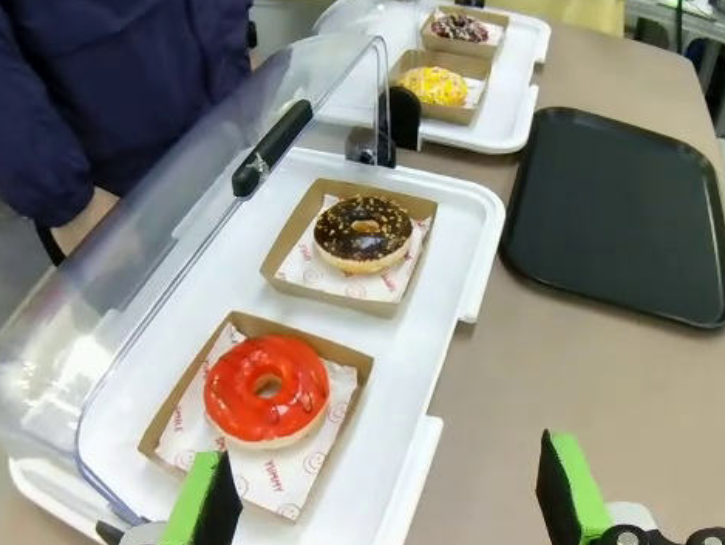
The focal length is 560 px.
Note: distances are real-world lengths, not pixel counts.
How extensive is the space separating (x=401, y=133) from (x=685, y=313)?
386mm

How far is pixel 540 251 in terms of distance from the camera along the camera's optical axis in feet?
1.826

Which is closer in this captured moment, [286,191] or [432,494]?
[432,494]

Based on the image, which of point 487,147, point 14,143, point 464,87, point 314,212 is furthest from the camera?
point 464,87

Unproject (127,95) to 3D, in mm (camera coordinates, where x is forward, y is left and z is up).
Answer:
(581, 267, 204)

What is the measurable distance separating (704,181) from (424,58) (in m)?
0.450

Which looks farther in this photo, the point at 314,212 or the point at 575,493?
the point at 314,212

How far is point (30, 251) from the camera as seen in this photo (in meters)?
1.761

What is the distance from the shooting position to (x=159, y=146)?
0.649 meters

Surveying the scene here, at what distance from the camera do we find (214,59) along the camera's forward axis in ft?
2.194

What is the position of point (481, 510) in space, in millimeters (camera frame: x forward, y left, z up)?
(380, -88, -173)

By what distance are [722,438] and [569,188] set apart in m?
0.337

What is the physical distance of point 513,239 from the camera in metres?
0.567

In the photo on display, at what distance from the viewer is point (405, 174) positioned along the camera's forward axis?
0.605 meters

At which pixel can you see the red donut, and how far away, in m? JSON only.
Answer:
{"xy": [266, 387], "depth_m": 0.425}

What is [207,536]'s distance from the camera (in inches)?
4.22

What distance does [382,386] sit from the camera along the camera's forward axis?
449 millimetres

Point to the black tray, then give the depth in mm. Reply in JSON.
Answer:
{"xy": [623, 209], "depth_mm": 603}

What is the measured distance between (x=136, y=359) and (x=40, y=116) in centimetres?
25.9
